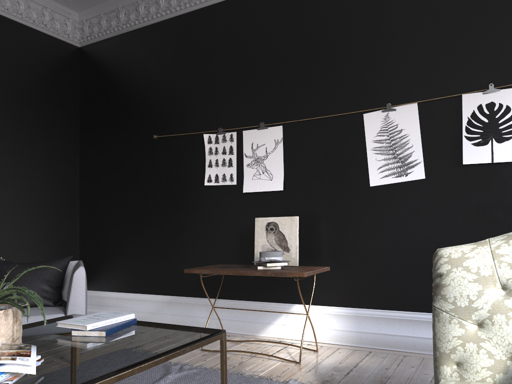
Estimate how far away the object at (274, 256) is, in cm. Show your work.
Edge pixels: (258, 261), (289, 261)
True size ≈ 26.0 cm
Size in the image = 289 − 258 = 31 px
Focal length ≈ 440 px
Depth = focal length × true size / size in the image = 440 × 26.0 / 31 = 369.0 cm
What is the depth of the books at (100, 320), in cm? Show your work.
Edge pixels: (63, 327), (132, 313)
True size ≈ 35.8 cm
Size in the image = √((132 − 63)² + (327 − 313)²) = 70 px
Depth = focal length × true size / size in the image = 440 × 35.8 / 70 = 225.0 cm
